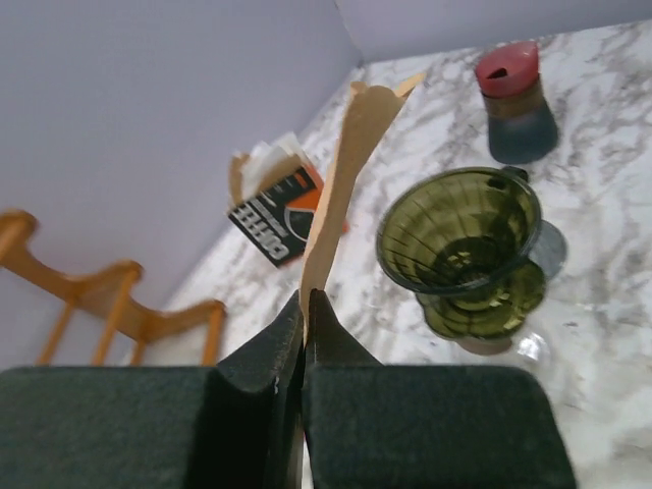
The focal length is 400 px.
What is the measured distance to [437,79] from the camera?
0.769m

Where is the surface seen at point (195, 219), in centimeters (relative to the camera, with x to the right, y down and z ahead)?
(-25.8, -5.8, 76.7)

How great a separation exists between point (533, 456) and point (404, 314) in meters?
0.467

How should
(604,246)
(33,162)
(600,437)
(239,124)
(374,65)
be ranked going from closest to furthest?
(600,437) < (604,246) < (33,162) < (239,124) < (374,65)

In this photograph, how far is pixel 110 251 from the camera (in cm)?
66.7

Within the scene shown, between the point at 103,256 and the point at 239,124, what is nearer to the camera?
the point at 103,256

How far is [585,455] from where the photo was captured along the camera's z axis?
32.1 cm

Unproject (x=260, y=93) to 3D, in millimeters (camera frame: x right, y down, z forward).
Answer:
(-142, -321, 816)

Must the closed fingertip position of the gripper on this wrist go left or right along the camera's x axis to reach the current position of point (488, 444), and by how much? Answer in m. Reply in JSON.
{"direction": "right", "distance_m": 0.019}

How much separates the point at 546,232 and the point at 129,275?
0.542 metres

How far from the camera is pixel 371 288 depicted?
536 millimetres

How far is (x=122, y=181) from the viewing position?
0.660 m

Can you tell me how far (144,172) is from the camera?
682 millimetres

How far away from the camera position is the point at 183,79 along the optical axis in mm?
699

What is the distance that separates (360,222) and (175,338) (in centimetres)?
36.8

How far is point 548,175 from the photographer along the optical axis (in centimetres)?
50.6

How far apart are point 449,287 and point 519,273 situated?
80 millimetres

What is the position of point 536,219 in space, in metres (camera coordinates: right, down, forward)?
(0.120, -0.017, 0.231)

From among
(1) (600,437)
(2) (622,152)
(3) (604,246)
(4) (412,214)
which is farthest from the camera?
(2) (622,152)

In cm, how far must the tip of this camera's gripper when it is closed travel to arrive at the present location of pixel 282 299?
46.7

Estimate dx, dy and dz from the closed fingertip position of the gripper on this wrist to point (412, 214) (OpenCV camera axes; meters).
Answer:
(0.069, -0.045, 0.150)

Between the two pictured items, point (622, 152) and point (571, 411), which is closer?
point (571, 411)

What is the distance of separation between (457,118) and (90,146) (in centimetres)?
59.2

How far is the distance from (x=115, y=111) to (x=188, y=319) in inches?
13.91

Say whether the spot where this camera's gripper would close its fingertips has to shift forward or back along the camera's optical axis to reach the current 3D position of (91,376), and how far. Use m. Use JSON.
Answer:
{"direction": "back", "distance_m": 0.116}

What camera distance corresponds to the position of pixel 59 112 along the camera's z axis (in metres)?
0.578

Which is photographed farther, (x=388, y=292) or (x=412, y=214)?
(x=388, y=292)
